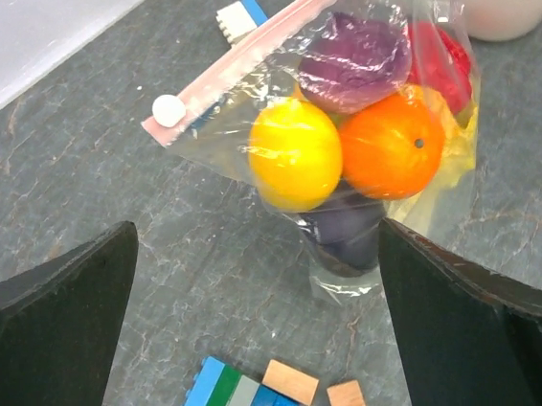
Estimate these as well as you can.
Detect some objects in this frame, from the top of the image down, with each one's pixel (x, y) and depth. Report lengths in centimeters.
purple onion: [354, 63]; 24.9 cm
orange fruit: [393, 147]; 27.1 cm
yellow lemon: [294, 149]; 25.9 cm
wooden block: [279, 376]; 39.5 cm

